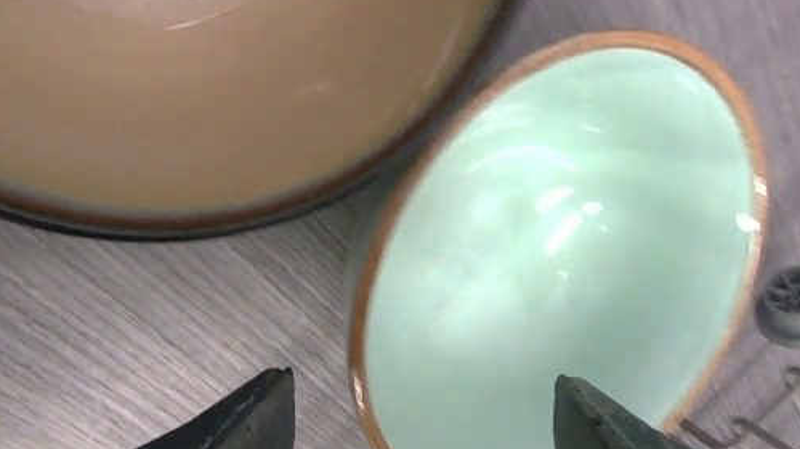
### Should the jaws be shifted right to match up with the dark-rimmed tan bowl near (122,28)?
No.

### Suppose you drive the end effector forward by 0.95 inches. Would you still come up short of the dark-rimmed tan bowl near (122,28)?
Yes.

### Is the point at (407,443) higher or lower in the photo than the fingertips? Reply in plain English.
In the photo, the point at (407,443) appears lower than the fingertips.

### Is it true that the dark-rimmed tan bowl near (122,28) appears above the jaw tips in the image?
Yes.

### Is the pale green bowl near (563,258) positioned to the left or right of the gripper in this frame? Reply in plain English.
Relative to the end effector, the pale green bowl near (563,258) falls on the right.

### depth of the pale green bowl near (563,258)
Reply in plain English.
From the lens, the pale green bowl near (563,258) is about 8.1 inches away.

